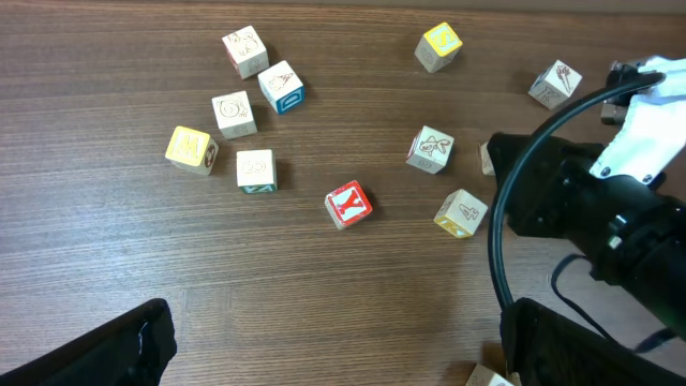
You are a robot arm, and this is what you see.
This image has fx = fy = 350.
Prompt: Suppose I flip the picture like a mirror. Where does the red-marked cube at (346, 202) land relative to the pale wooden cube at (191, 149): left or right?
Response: left

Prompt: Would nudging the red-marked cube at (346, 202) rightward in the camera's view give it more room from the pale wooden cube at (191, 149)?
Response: yes

